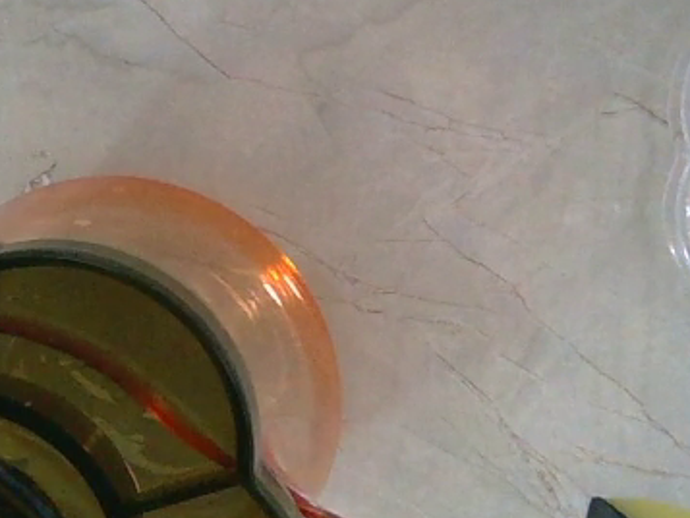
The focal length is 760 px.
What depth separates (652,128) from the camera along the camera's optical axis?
0.184 metres

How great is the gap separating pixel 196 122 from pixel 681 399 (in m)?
0.135

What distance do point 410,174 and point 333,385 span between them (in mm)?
55

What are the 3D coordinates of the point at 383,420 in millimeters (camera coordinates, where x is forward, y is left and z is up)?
(192, -9, -40)

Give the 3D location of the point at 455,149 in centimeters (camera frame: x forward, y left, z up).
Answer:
(18.3, -2.6, 2.6)

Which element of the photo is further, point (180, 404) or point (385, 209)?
point (385, 209)

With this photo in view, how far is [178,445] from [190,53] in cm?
11.2

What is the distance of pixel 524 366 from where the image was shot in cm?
19.1

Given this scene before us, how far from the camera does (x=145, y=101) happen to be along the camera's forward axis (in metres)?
0.179

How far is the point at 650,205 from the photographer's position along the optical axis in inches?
7.33

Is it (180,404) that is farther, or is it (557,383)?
(557,383)

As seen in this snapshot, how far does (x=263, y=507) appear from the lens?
0.322 feet

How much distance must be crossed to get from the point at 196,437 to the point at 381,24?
0.117 meters

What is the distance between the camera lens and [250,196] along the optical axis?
0.183 metres

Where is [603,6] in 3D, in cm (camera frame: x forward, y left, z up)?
(17.9, -5.9, 5.8)

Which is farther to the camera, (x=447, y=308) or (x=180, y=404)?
(x=447, y=308)

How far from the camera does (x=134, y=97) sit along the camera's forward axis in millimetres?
179

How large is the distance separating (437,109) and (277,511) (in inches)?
4.38

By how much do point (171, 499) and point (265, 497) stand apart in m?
0.012

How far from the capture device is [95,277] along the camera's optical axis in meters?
0.090

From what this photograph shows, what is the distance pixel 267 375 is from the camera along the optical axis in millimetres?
188
